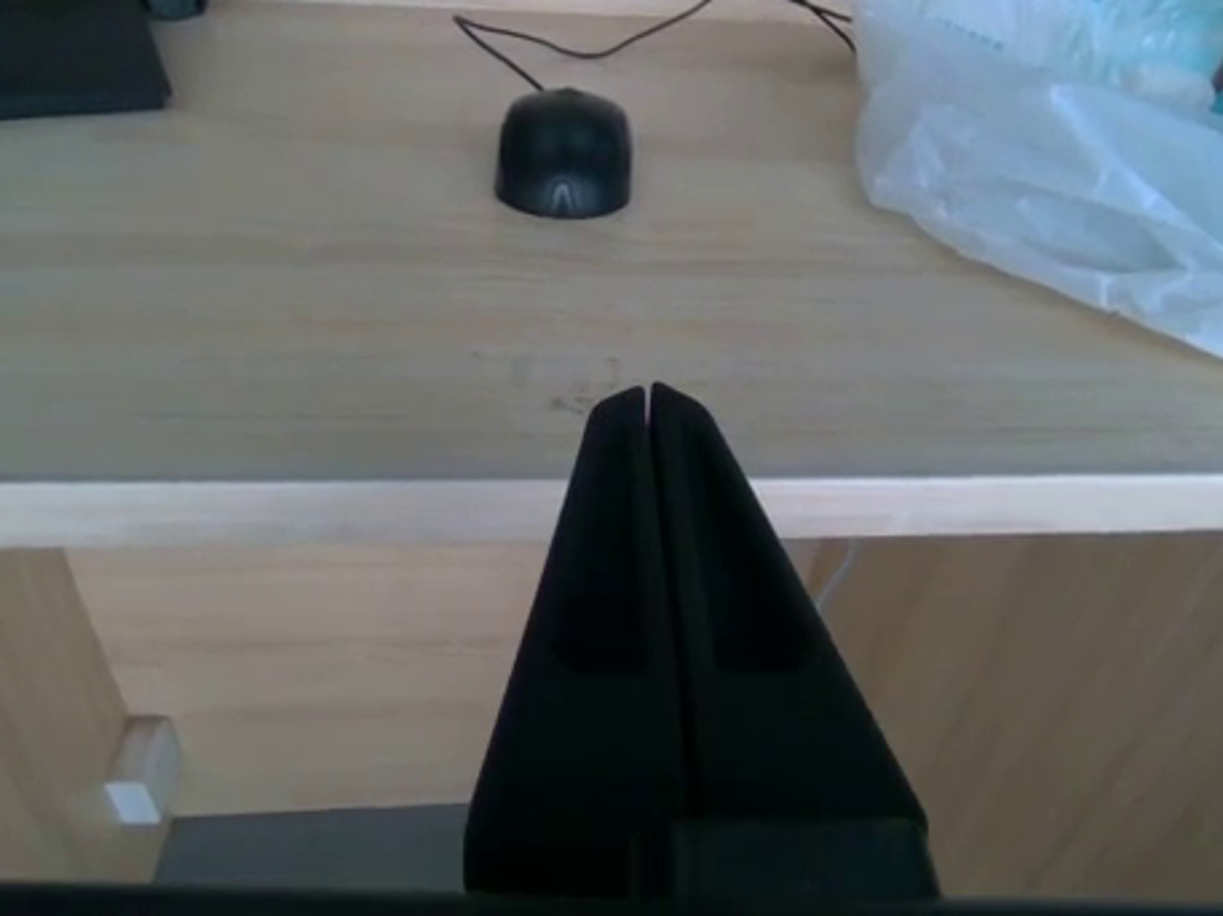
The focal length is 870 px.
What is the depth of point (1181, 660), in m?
0.45
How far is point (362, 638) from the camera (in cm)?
91.3
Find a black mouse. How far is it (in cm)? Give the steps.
Pixel: (566, 154)
Edges: (499, 154), (630, 154)
Size in pixels = 630 - 499 = 131 px
Real size ≈ 5.1 cm
Depth = focal length · real size / size in pixels = 870 · 5.1 / 131 = 33.9 cm
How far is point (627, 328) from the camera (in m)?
0.27
